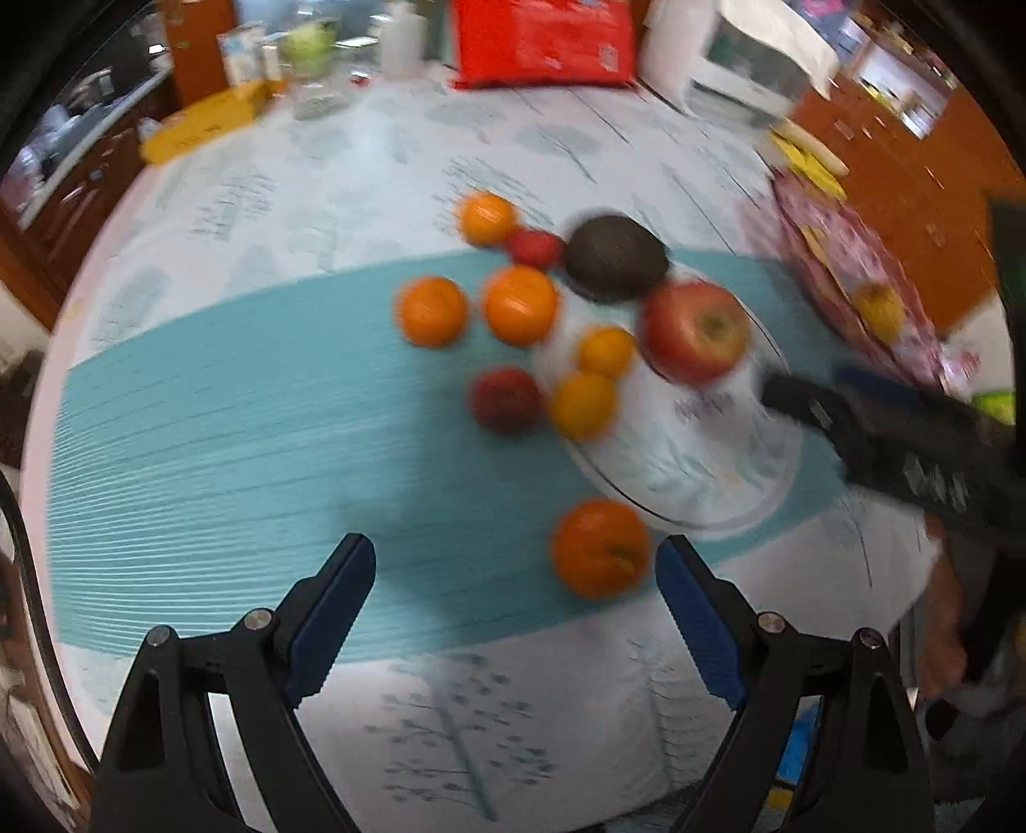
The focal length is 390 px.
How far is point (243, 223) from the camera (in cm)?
23.9
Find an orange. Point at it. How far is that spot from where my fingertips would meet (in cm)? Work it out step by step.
Where the fingertips would meet: pixel (509, 536), depth ≈ 13.1 cm
Orange: pixel (600, 548), depth ≈ 15.6 cm
Ahead = object depth - fingertip depth = 15.6 - 13.1 = 2.5 cm
Right of the fingertips ≈ 3.7 cm
Down from the fingertips ≈ 1.3 cm
Straight-line distance = √(ahead² + right² + down²) = √(2.5² + 3.7² + 1.3²) = 4.7 cm
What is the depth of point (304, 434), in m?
0.190
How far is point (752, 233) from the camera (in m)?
0.315
